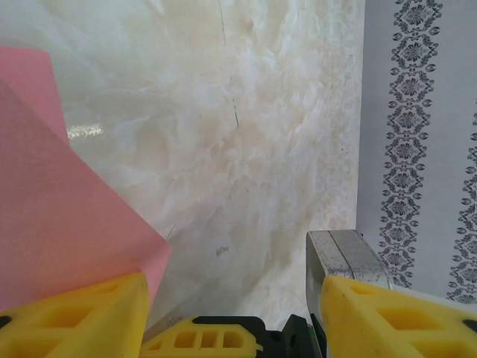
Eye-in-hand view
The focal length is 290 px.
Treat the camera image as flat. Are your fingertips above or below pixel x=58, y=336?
The fingertips appear above pixel x=58, y=336 in the camera image.
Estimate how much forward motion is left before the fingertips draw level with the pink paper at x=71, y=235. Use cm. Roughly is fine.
The pink paper at x=71, y=235 is 2 cm ahead.
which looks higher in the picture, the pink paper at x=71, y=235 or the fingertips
In the picture, the pink paper at x=71, y=235 appears higher than the fingertips.
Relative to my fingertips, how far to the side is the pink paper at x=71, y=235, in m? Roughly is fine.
About 0.06 m left, I think.
